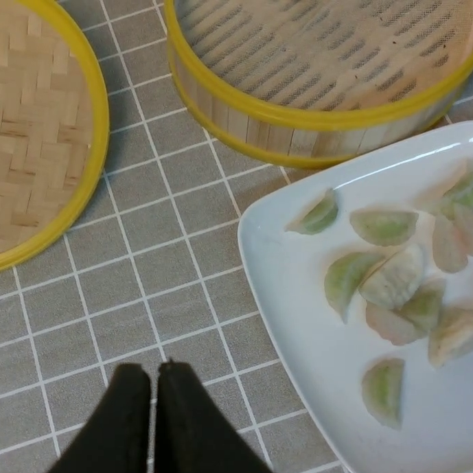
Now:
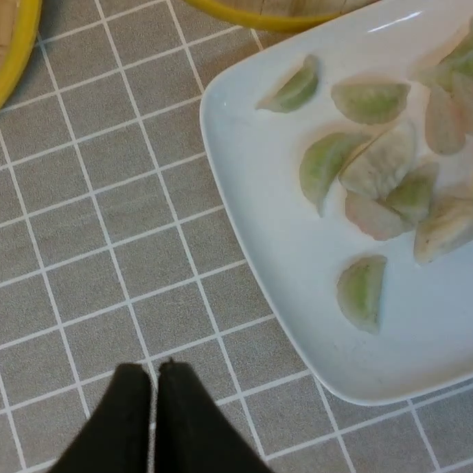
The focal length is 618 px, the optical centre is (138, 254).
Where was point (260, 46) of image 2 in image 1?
[288, 180]
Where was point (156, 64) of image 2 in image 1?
[200, 192]
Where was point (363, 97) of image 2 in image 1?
[377, 223]
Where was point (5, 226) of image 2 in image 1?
[69, 324]
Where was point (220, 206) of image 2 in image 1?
[256, 312]
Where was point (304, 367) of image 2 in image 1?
[334, 458]
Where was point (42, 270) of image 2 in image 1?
[100, 363]
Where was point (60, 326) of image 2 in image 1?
hidden
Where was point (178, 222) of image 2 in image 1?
[218, 324]
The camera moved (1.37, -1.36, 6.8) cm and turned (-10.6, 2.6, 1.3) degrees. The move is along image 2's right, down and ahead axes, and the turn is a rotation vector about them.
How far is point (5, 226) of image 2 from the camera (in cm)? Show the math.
In image 1: (69, 324)
Lens distortion: small
Without the rotation = (69, 324) rotated by (10.6, -2.6, -1.3) degrees = (41, 211)
Shift in x = 41 - 5 = 36 px
Pixels from centre = 41 - 138 = -97 px
Depth = (focal length * move right - pixels from centre * move ahead) / shift = (618 * 1.37 - (-97) * 6.8) / 36 = (846.66 - (-659.6)) / 36 = 1506.26 / 36 = 41.8 cm
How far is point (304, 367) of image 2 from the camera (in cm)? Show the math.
In image 1: (334, 458)
Lens distortion: small
Without the rotation = (334, 458) rotated by (10.6, -2.6, -1.3) degrees = (299, 332)
Shift in y = 332 - 367 = -35 px
Pixels from centre = 332 - 254 = 78 px
Depth = (focal length * move down - pixels from centre * move ahead) / shift = (618 * (-1.36) - 78 * 6.8) / (-35) = (-840.48 - 530.4) / (-35) = -1370.88 / (-35) = 39.2 cm
